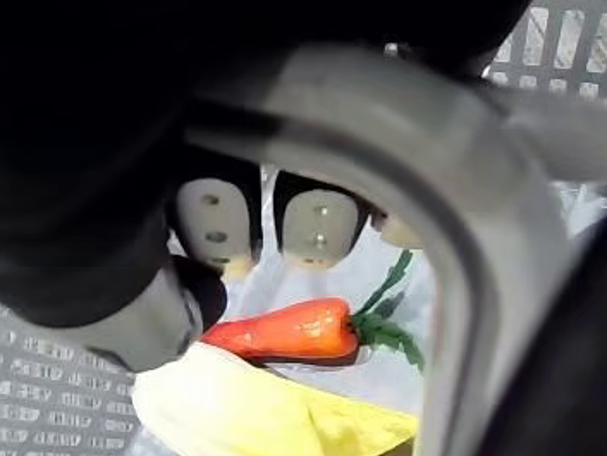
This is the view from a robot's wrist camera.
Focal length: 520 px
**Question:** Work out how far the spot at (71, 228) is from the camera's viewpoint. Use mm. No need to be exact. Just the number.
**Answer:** 65

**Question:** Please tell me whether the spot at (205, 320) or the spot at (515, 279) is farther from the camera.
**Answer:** spot at (205, 320)

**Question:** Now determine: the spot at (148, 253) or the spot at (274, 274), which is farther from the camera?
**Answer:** spot at (274, 274)

